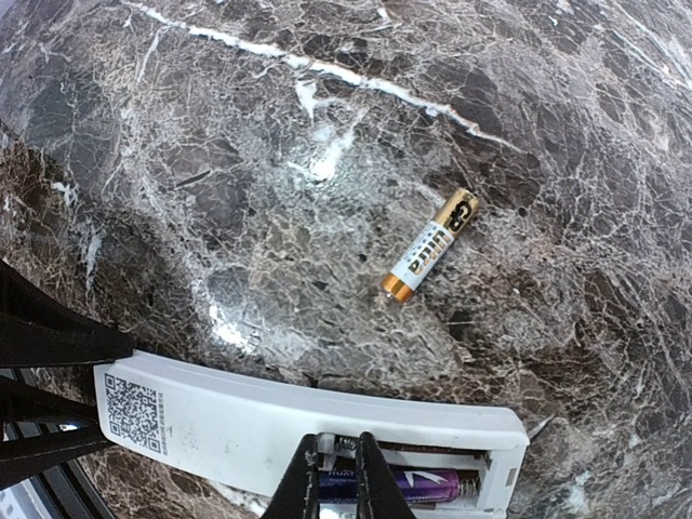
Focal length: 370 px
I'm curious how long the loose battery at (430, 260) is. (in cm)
4.3cm
